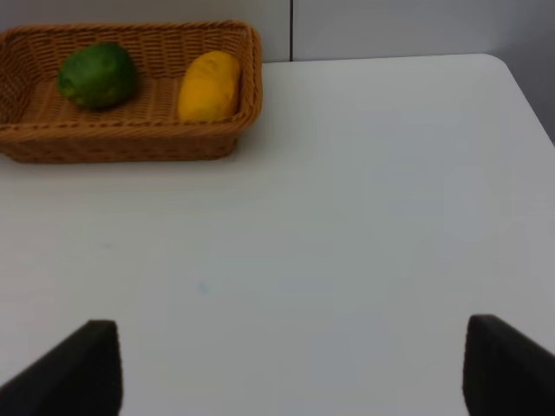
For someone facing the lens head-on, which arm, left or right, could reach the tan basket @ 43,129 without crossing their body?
right
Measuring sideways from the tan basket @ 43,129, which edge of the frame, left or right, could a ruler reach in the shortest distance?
left
